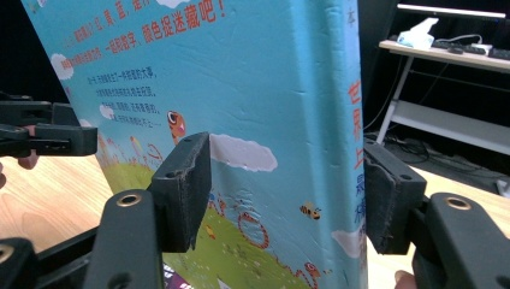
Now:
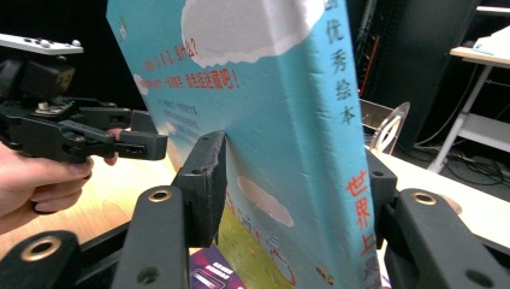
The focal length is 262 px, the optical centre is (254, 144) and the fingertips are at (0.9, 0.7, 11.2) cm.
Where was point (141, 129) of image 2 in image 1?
[64, 123]
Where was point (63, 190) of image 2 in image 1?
out of view
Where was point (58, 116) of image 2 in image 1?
out of view
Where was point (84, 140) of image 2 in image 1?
out of view
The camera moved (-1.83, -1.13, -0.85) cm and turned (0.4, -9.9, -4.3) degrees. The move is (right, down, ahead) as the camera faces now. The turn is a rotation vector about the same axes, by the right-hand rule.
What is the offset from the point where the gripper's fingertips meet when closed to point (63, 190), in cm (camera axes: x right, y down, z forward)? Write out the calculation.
In image 1: out of view, so can't triangulate
Depth by eye ≈ 23.6 cm
Right of the camera ≈ -17.4 cm
Down from the camera ≈ 4.2 cm
Offset = (right, down, depth) − fingertips = (-17.4, 4.2, 23.6) − (0.9, 0.7, 11.2) = (-18.3, 3.5, 12.4) cm
Would closing now pinch that exact spot? no
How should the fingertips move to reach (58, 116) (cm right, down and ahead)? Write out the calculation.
In image 1: out of view, so can't triangulate
Depth by eye ≈ 21.5 cm
Right of the camera ≈ -16.3 cm
Down from the camera ≈ -2.3 cm
Offset = (right, down, depth) − fingertips = (-16.3, -2.3, 21.5) − (0.9, 0.7, 11.2) = (-17.2, -3.0, 10.3) cm
Would closing now pinch that exact spot? no
